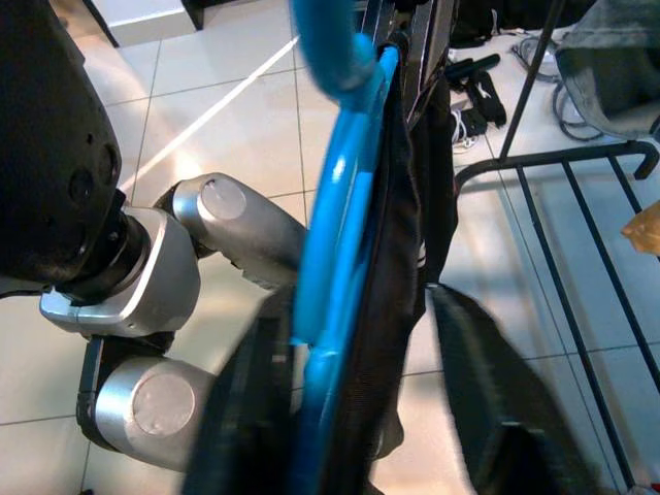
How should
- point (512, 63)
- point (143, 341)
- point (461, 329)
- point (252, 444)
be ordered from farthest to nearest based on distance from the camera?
point (512, 63) > point (143, 341) > point (461, 329) > point (252, 444)

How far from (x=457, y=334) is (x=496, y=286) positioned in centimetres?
97.4

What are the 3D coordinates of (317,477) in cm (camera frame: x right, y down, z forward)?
(-0.2, 4.3, 7.5)

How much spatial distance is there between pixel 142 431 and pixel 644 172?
1.206m

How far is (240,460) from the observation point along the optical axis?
0.064 metres

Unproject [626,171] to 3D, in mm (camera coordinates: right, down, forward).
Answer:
(762, -179, 1047)

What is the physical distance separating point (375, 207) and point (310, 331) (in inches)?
1.31

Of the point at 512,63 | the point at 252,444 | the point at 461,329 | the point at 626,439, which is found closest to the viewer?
the point at 252,444

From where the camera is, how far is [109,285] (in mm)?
359

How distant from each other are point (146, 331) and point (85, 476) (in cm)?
79.8

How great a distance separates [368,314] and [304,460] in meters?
0.032

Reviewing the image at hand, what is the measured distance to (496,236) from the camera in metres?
1.037

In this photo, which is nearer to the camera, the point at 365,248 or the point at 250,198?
the point at 365,248

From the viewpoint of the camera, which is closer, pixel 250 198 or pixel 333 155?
pixel 333 155

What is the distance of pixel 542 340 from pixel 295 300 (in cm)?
97.6

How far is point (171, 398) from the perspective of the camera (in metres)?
0.372

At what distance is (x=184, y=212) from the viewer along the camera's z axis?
466 mm

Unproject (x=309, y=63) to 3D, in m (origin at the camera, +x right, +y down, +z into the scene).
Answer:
(-0.003, -0.030, 0.070)

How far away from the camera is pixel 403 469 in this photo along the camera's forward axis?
832mm

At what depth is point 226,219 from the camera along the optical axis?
48.1 cm

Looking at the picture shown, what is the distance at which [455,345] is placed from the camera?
8.5 centimetres

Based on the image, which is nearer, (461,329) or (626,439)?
(461,329)

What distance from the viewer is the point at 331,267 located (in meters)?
0.083
